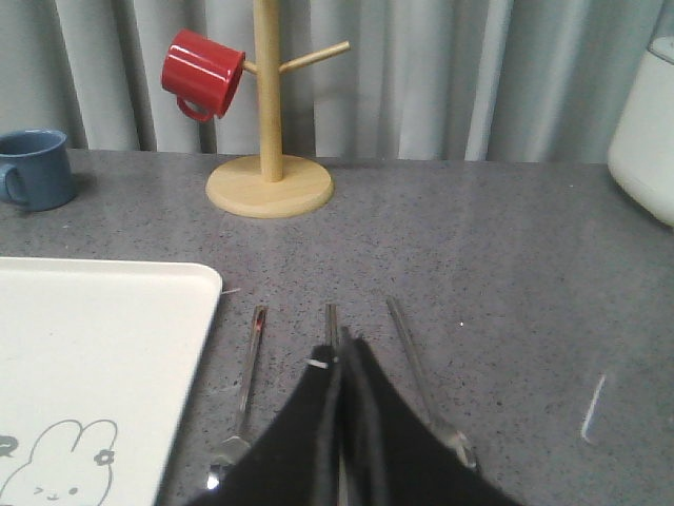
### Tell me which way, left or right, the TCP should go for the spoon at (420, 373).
Right

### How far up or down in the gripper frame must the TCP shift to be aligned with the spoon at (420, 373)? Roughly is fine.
Down 15 cm

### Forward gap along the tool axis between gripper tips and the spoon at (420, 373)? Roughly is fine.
Roughly 22 cm

